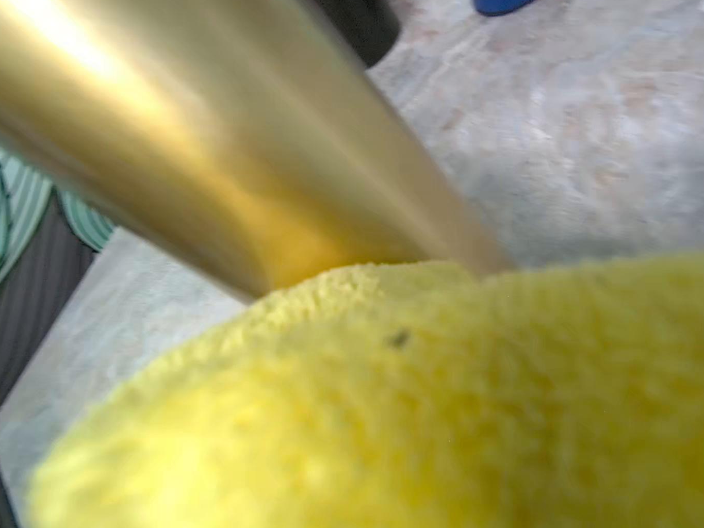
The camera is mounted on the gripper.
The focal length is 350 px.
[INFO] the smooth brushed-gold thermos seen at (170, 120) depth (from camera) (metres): 0.076
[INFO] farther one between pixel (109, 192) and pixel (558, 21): pixel (558, 21)
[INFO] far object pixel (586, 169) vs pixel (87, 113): pixel (586, 169)
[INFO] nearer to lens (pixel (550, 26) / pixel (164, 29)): pixel (164, 29)
